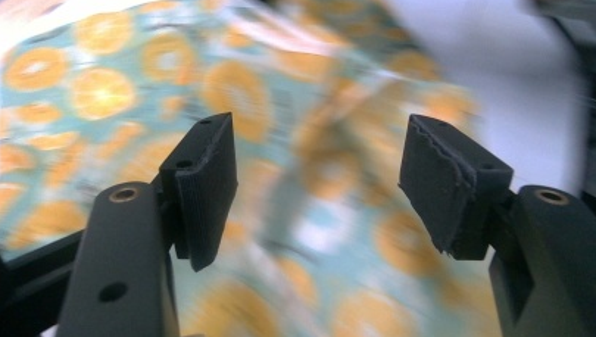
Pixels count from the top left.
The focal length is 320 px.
Find the real distance, not the image one, between the blurred fabric seen at (97,86) and the spot at pixel (374,90). Answer in centimeters. A rough figure will do.
Answer:
22 centimetres
Estimate how far from the lens the blurred fabric seen at (97,86) is. Answer in centimeters. A rough figure will do.
Answer:
26 centimetres
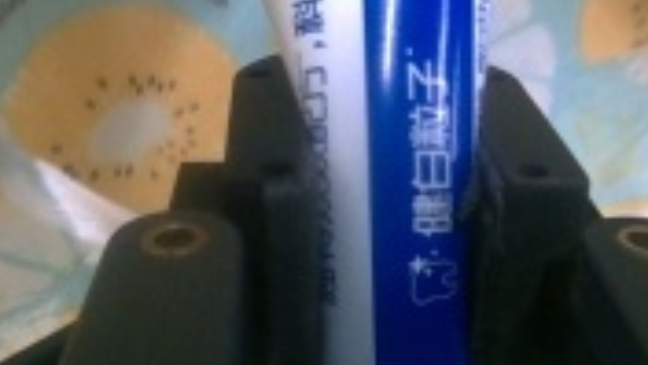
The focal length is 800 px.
Find the real distance, not the image one, between the spot at pixel (167,112) and the spot at pixel (366,119). Answer in centimeters. A rough figure will do.
Answer:
6 centimetres
Estimate how far from the lens the spot at pixel (598,248) is. Answer in centimeters. A rough figure will do.
Answer:
8 centimetres
